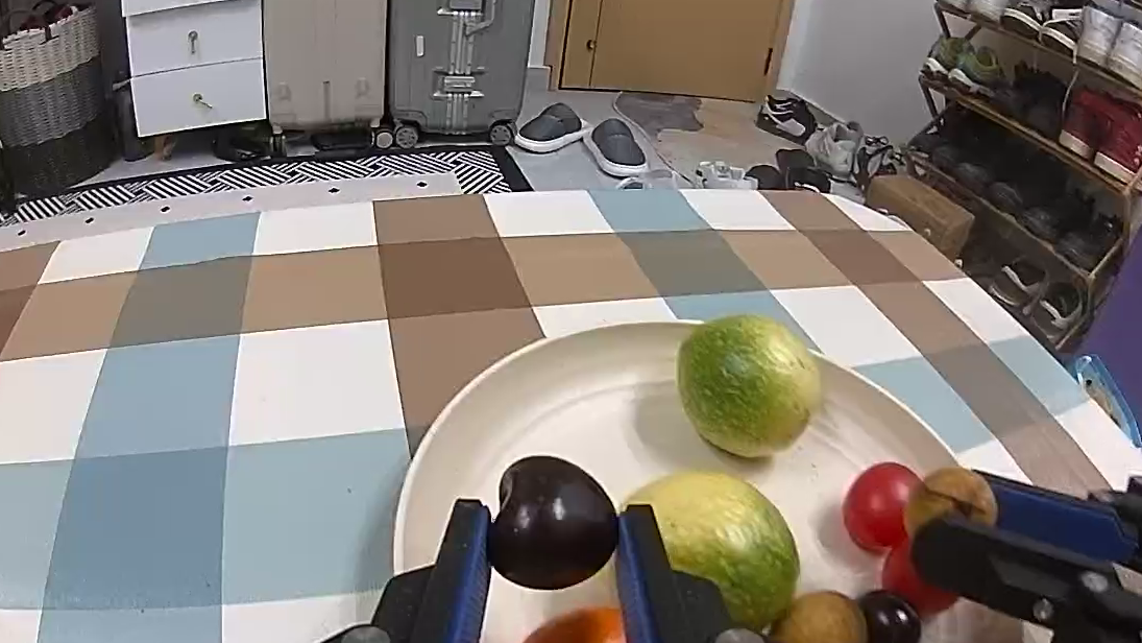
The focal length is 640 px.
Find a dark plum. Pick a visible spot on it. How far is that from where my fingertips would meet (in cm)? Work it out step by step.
Where the fingertips would meet: pixel (550, 523), depth ≈ 13.1 cm
Dark plum: pixel (552, 529), depth ≈ 11.2 cm
Ahead = object depth − fingertip depth = 11.2 − 13.1 = -1.9 cm
Right of the fingertips ≈ 0.0 cm
Down from the fingertips ≈ -0.4 cm
Total distance = √(ahead² + right² + down²) = √((-1.9)² + 0.0² + (-0.4)²) = 1.9 cm
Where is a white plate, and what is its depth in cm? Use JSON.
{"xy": [456, 434], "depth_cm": 19.5}
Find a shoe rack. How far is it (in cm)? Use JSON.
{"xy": [1051, 88], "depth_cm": 106.9}
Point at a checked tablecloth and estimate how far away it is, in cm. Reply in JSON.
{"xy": [154, 380], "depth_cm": 22.5}
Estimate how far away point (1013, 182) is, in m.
1.237
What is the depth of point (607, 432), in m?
0.228
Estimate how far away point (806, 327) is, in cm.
30.7
